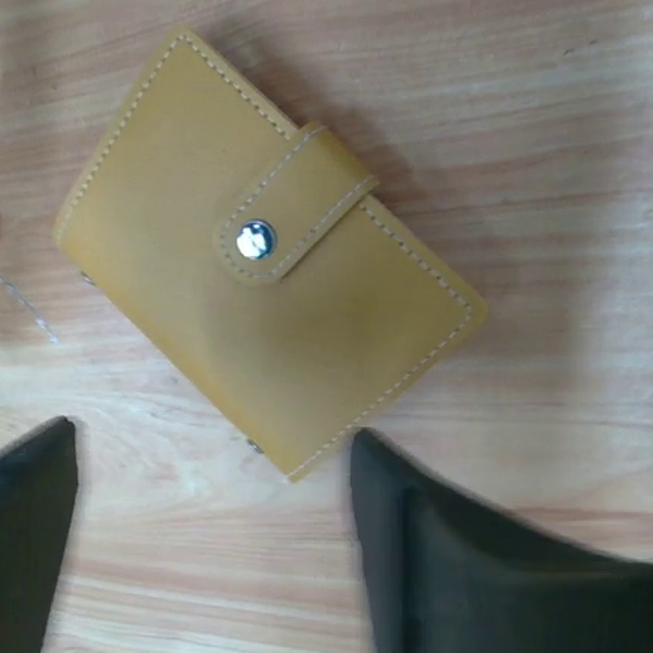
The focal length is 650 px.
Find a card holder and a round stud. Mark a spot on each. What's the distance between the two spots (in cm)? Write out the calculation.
Card holder: at (270, 286), depth ~ 16.5 cm
Round stud: at (253, 241), depth ~ 16.0 cm
Difference across the image ~ 1.1 cm
Depth difference = 16.5 - 16.0 = 0.5 cm
Straight-line distance = sqrt(difference across the image**2 + depth difference**2) = sqrt(1.1**2 + 0.5**2) = 1.2 cm
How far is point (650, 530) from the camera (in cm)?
16.3
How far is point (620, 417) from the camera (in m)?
0.158
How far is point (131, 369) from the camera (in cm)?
21.7
